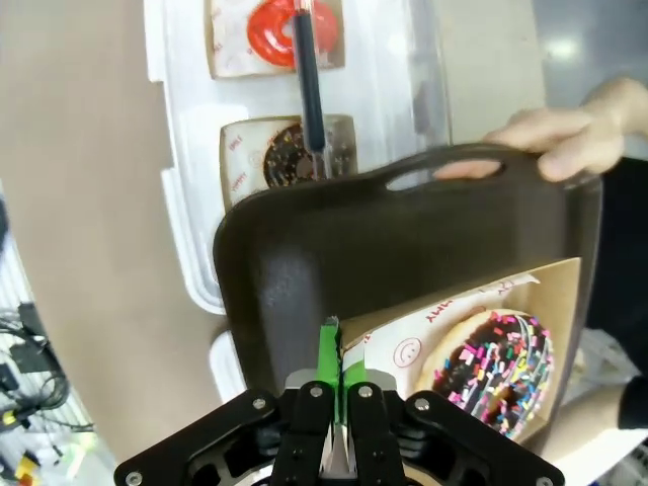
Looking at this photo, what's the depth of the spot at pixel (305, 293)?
around 18.8 cm
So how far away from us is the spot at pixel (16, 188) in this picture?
around 34.7 cm
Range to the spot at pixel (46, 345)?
around 53.6 cm
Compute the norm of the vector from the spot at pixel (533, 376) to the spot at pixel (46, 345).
around 74.7 cm
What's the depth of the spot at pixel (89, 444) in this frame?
around 62.3 cm
